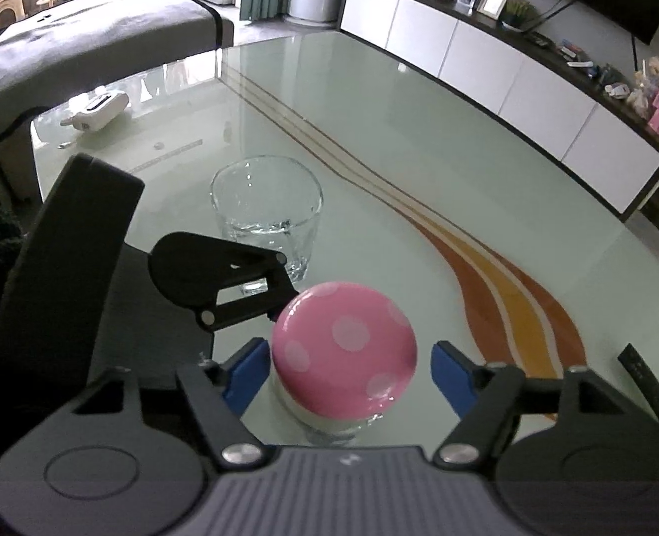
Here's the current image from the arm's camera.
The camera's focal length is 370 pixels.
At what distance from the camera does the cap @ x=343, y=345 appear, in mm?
The camera is separated from the cap @ x=343, y=345 by 147 millimetres.
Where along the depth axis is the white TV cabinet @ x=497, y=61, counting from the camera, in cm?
In this image, the depth of the white TV cabinet @ x=497, y=61 is roughly 167.0 centimetres.
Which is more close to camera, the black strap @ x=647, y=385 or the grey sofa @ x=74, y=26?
Depth-wise, of the black strap @ x=647, y=385 and the grey sofa @ x=74, y=26, the nearer is the black strap.
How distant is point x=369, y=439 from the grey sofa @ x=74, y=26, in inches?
The distance of the grey sofa @ x=74, y=26 from point x=369, y=439 is about 56.1 inches.
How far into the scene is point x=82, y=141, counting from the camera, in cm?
The distance between the lens and point x=82, y=141 is 41.9 centimetres.
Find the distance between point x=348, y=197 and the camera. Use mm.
Along the camera's viewing axis, point x=348, y=197 is 423 millimetres out.
